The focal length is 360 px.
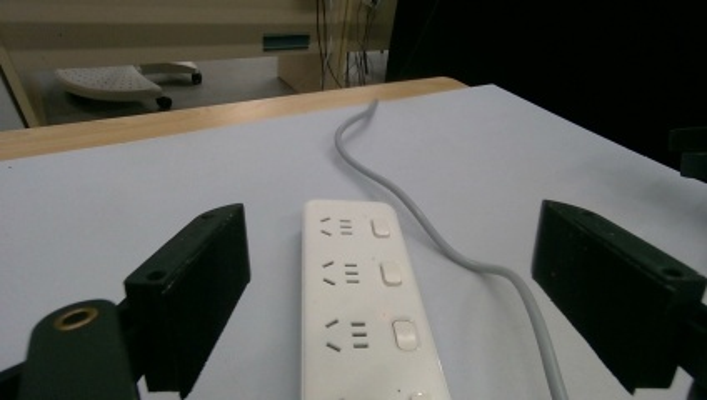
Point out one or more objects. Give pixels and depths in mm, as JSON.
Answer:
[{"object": "white plastic power strip", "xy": [362, 292], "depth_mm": 213}]

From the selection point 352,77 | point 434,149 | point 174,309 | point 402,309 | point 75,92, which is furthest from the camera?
point 352,77

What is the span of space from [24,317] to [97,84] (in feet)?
5.591

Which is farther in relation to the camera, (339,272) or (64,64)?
(64,64)

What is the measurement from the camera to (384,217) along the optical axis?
0.271 meters

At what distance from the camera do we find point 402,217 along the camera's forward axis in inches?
12.53

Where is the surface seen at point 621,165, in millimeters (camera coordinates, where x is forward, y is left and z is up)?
(469, -349, 45)

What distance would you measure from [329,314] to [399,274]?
53mm

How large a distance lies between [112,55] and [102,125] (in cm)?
105.0

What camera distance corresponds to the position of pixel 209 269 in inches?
3.11

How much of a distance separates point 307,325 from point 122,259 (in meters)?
0.143

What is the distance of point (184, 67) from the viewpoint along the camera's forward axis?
1.862 meters

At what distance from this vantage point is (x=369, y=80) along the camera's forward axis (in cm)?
203.2

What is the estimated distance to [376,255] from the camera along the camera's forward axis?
23.9cm

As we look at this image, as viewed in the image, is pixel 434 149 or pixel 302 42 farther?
pixel 302 42

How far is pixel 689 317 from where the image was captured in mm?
63

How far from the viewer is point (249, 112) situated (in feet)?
1.530

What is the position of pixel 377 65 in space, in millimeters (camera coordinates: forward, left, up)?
(2124, -140, 791)
